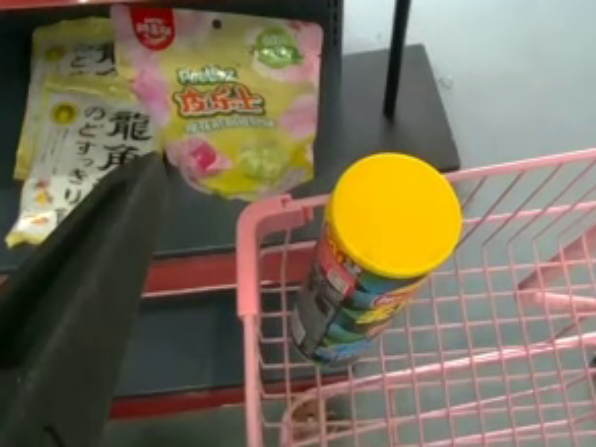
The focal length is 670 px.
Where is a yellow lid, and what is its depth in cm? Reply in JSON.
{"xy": [395, 208], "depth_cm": 33.2}
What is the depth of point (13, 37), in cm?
72.6
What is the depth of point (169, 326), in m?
0.98
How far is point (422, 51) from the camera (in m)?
1.29
